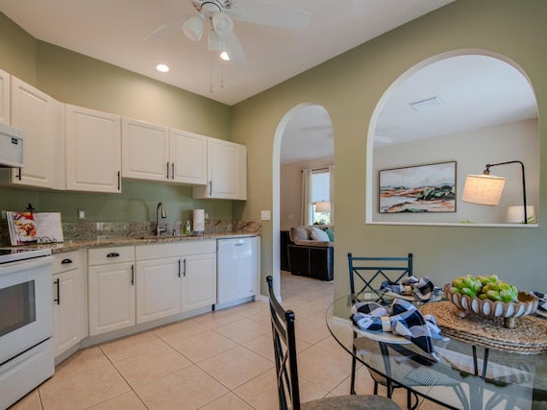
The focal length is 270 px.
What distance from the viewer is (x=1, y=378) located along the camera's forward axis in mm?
1491

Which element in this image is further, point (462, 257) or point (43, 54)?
point (43, 54)

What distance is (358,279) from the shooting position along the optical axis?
2732 mm

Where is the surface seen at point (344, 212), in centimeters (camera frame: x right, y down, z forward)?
(74, 8, 287)

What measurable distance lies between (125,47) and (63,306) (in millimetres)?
2482

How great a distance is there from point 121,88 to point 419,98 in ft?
12.7

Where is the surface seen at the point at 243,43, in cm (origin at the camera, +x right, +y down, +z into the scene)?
(-30, -161, 269)

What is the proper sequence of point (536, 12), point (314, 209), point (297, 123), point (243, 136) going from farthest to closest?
point (314, 209), point (297, 123), point (243, 136), point (536, 12)

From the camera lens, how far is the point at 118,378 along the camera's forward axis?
1880 mm

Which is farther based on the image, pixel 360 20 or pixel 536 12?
pixel 360 20

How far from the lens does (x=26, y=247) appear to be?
2023 millimetres

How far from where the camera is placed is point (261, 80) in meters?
3.44

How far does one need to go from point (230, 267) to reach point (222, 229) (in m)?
0.81

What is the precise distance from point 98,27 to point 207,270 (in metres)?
2.61

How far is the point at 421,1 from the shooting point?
221cm

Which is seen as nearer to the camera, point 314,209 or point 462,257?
point 462,257

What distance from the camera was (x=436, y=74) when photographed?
3229 mm

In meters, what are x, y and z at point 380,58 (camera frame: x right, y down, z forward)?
(1.01, -1.40, 2.62)

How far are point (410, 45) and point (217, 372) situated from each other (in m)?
3.12

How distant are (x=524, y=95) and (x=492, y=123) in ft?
4.04

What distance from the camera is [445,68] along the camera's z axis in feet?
10.2

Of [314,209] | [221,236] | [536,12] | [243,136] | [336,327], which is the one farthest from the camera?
[314,209]

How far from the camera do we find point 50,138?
7.58 ft
